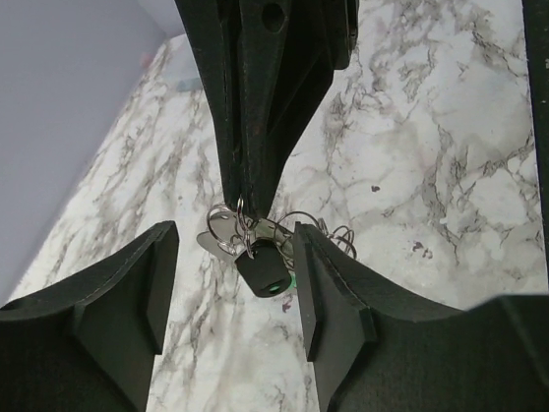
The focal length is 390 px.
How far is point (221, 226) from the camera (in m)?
0.188
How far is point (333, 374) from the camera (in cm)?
8.4
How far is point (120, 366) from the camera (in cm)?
8.8
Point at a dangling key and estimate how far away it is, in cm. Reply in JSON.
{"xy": [265, 272], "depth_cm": 18.9}
